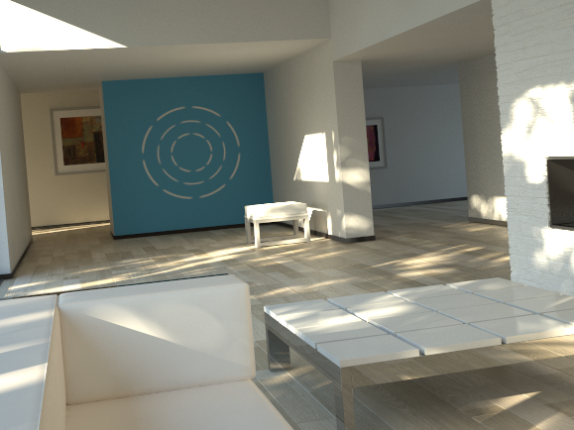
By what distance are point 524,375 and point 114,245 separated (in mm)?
8332

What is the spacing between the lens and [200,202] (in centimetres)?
1250

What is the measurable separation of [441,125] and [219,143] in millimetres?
4050

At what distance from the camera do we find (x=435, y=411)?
11.0ft

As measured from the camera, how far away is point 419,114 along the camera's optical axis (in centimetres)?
1437

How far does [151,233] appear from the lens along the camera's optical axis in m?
12.4

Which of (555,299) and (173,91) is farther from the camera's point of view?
(173,91)

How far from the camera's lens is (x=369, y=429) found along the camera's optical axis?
3206 mm

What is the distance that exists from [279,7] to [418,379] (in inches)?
240

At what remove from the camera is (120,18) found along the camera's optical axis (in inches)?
345

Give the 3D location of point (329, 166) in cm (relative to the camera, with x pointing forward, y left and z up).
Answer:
(979, -48, 54)

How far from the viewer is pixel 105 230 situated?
1420 centimetres

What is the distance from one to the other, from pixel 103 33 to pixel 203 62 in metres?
2.18

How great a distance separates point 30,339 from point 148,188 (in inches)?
412

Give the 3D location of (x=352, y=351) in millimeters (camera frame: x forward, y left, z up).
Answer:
(3109, -230, -477)

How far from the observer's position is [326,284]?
21.9ft

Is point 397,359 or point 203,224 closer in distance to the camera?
point 397,359

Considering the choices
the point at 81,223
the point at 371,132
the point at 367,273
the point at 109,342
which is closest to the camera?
the point at 109,342

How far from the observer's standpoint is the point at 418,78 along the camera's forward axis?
502 inches

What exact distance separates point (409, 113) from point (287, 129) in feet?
11.4

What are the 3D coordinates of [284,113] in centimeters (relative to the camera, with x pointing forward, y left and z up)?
(1163, 4, 135)

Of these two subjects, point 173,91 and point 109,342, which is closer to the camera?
point 109,342

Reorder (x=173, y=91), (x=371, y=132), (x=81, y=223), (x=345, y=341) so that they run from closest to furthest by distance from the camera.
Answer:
(x=345, y=341)
(x=173, y=91)
(x=371, y=132)
(x=81, y=223)
